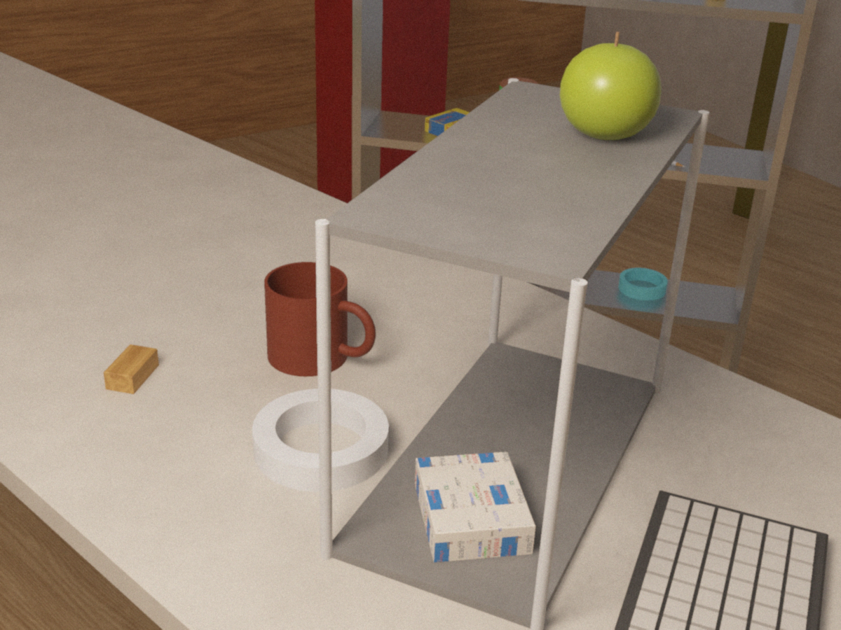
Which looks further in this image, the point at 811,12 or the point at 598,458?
the point at 811,12

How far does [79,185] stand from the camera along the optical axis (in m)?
1.381

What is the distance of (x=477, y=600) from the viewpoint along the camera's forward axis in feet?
2.460

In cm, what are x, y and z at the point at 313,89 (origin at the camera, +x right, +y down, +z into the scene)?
(-37.7, -79.7, 376.6)

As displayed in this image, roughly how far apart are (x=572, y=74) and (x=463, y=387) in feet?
1.072

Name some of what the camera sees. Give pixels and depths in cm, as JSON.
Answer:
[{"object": "block", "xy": [131, 369], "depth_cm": 97.1}, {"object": "box", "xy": [473, 507], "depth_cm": 79.4}]

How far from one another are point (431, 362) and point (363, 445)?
0.180m

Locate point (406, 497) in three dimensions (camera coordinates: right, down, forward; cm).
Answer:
(-1.1, 14.5, 84.6)

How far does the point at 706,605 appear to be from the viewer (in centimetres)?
74.1

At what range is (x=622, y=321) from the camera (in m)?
2.651

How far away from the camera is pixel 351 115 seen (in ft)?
9.493

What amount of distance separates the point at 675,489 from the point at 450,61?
10.977 feet

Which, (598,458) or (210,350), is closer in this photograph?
(598,458)

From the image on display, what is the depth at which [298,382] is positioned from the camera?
997 millimetres

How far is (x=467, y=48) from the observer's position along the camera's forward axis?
13.293 feet

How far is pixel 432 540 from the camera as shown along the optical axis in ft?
2.562

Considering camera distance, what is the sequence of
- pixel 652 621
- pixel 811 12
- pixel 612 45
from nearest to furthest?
pixel 652 621 < pixel 612 45 < pixel 811 12

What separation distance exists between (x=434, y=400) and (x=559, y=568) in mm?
242
